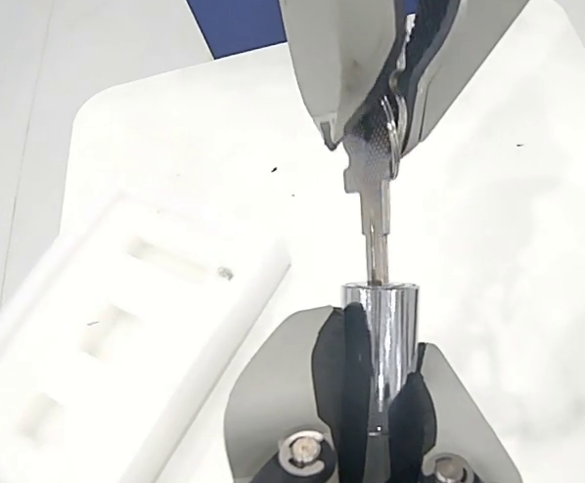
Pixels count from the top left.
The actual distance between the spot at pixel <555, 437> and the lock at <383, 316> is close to 0.299 m.
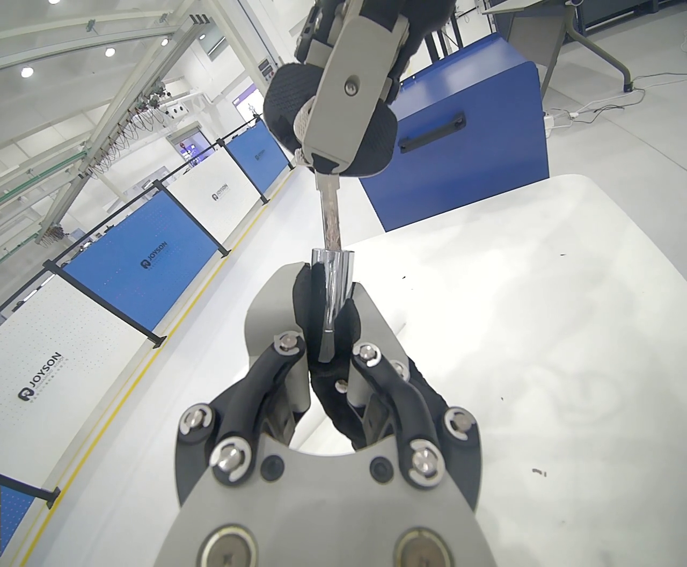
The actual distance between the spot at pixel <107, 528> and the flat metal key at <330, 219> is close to 2.195 m.
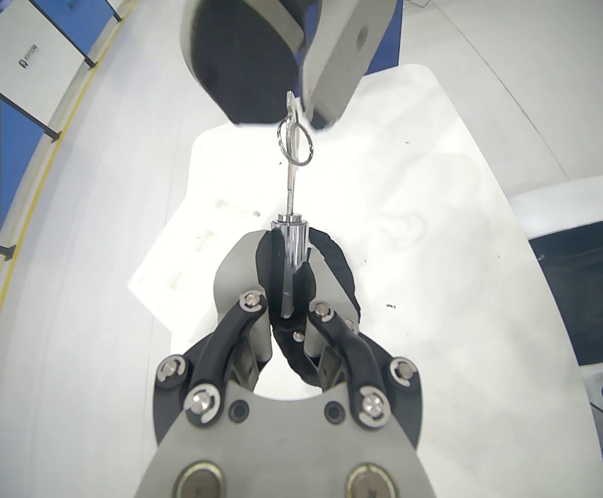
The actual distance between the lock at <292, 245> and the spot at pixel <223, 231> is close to 0.350 m.
